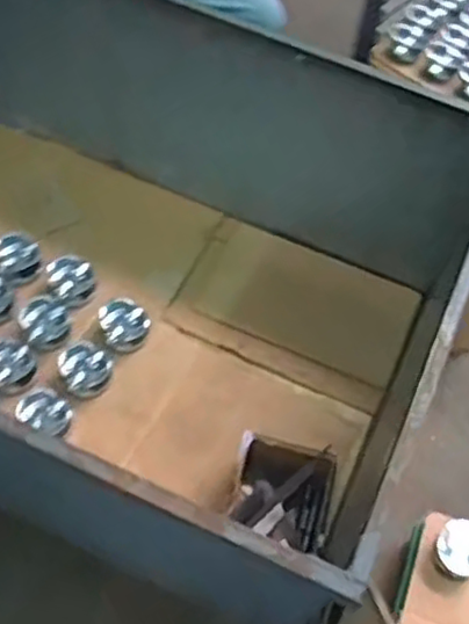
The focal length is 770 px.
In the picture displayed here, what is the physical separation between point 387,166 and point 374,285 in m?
0.28

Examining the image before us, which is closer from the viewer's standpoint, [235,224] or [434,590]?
[434,590]

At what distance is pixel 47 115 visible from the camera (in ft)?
5.03

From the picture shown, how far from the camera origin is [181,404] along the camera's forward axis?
1353mm

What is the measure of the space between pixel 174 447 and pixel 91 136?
64.6 centimetres

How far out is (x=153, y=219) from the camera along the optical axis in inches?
62.90

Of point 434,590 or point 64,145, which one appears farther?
point 64,145

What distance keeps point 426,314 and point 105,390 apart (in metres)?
0.61

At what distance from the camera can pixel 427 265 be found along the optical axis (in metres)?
1.40

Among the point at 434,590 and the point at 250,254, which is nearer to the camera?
the point at 434,590

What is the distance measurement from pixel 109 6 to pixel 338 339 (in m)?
0.76

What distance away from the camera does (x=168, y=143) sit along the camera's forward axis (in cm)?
148.5

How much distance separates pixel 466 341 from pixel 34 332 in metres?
0.87

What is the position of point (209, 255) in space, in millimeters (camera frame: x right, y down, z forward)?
(-50, -115, 1566)

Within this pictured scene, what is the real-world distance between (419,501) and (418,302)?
1.400 ft

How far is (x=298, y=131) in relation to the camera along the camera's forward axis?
4.369 ft

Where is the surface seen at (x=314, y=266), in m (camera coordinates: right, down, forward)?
(0.159, -0.091, 1.525)

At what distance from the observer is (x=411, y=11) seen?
1.74 m

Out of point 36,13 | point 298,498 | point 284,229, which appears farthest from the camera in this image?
point 284,229

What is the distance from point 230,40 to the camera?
1263 millimetres

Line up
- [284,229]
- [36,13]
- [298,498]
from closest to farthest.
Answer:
[298,498] → [36,13] → [284,229]

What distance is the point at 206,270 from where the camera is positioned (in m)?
1.58

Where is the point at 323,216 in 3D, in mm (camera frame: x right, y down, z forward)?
(168, -181, 1445)
